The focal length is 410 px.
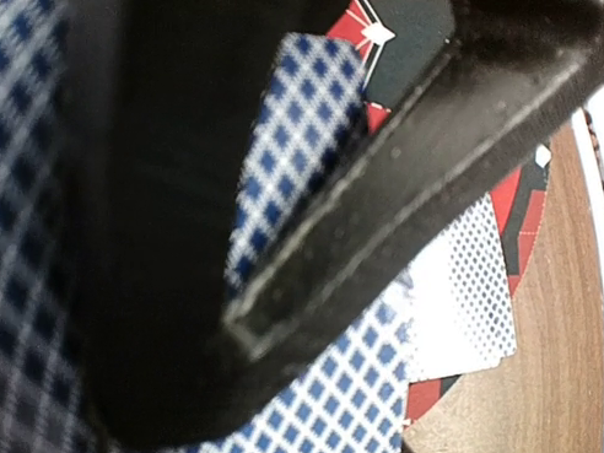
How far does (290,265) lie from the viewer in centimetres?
4.1

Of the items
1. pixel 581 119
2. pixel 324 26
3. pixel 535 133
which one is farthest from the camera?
pixel 581 119

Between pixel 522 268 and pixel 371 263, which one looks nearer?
pixel 371 263

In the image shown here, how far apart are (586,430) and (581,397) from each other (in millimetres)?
19

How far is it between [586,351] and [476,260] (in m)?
0.083

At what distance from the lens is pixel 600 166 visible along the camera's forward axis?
19.4 centimetres

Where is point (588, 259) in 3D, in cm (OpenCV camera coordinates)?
(15.0, 1.7, 18.1)

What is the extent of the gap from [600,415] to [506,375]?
0.070 metres

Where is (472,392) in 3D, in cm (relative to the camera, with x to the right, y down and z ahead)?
(7.7, 7.4, 16.5)

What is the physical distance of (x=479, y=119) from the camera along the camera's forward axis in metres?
0.037

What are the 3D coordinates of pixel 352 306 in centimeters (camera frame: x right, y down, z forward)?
(0.5, 0.8, 4.1)

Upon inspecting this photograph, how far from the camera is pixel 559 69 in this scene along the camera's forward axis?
0.113 ft

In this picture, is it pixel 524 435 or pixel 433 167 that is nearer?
pixel 433 167

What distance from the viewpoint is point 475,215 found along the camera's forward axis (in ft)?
0.577

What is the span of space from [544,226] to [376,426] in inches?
6.73

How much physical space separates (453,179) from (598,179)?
218 millimetres

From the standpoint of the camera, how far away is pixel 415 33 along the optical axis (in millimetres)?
203

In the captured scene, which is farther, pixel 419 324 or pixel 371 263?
pixel 419 324

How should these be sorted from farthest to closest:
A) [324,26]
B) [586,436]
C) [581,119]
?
[581,119] > [586,436] > [324,26]

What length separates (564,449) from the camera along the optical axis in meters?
0.159

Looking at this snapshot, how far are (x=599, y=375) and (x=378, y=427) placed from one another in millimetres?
188

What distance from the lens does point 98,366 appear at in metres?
0.034

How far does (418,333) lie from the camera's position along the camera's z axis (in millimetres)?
165
